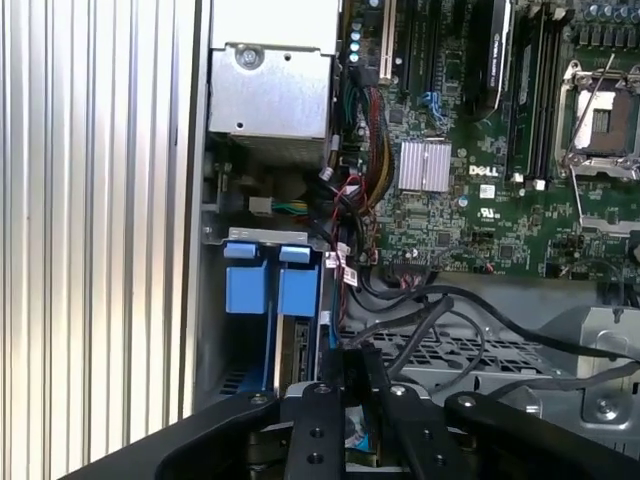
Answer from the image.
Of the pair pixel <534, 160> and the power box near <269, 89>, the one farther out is pixel <534, 160>.
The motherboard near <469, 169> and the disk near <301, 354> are 22.9 cm apart.
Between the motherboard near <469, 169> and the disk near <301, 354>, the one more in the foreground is the disk.
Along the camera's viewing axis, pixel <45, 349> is 37.7 cm out.
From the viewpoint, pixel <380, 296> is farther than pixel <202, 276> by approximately 13.0 cm.
